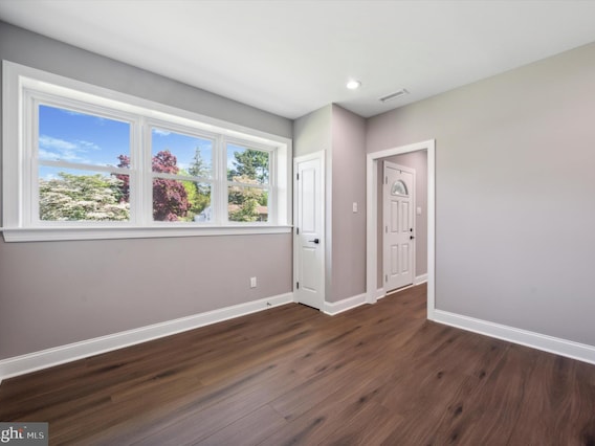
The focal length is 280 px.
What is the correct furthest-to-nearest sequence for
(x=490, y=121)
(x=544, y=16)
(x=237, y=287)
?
(x=237, y=287), (x=490, y=121), (x=544, y=16)

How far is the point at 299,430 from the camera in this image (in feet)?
5.20

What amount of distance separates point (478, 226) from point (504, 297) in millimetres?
755

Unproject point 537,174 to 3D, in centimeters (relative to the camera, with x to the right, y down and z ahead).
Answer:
(227, -46, 247)

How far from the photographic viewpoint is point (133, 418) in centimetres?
174

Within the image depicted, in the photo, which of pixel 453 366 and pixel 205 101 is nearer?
pixel 453 366

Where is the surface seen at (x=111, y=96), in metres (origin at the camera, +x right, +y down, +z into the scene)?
(-1.71, -1.17, 2.64)

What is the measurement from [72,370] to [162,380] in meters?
0.80

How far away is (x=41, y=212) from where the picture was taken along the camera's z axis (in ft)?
8.12

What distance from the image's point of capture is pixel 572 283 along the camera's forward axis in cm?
229

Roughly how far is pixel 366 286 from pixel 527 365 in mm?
2007

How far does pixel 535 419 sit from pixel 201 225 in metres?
3.23

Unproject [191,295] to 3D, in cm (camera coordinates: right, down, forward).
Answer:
(-116, 80, 311)

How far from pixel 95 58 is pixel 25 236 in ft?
5.42

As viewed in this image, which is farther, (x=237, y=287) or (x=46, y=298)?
(x=237, y=287)

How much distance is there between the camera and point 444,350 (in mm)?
2483

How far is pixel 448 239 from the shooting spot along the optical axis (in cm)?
308

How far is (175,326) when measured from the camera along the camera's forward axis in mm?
2991

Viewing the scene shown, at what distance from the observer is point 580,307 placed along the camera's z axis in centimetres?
225

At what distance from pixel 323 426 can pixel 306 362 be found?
73 cm

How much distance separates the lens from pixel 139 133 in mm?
2906

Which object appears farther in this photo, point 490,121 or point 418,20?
point 490,121

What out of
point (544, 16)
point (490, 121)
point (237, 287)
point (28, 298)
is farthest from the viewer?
point (237, 287)
